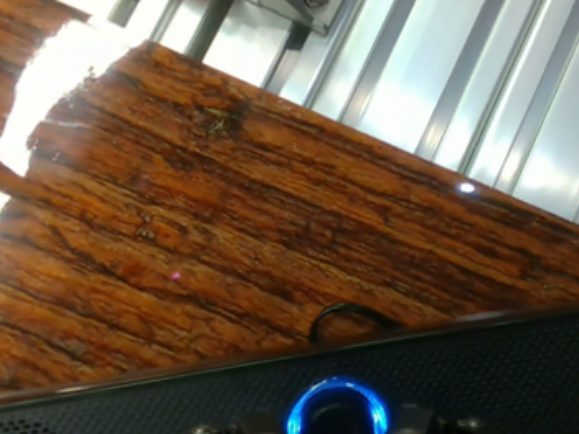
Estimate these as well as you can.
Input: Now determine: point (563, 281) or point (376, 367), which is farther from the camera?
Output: Point (563, 281)
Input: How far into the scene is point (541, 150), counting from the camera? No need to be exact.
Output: 34 cm
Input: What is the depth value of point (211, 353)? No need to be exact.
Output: 33 cm
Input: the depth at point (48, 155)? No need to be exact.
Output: 35 cm
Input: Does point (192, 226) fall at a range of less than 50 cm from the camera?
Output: Yes
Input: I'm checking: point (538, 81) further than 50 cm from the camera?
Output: No
